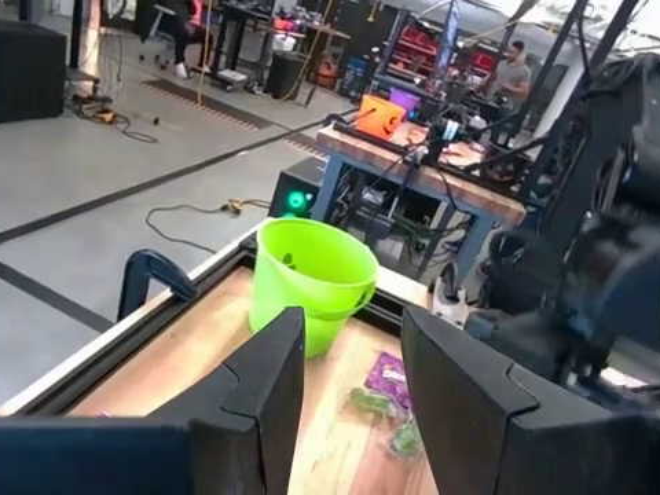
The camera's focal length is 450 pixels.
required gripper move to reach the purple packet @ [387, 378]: right by 70 millimetres, down by 265 millimetres, forward by 346 millimetres
